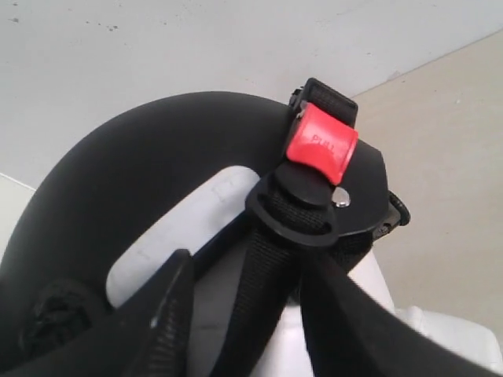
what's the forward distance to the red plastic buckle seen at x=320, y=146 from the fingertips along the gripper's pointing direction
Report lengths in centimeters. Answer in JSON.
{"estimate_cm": 3.2}
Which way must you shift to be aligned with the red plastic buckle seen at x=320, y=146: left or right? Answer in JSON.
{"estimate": "right"}
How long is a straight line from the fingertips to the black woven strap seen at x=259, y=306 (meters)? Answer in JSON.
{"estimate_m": 0.011}
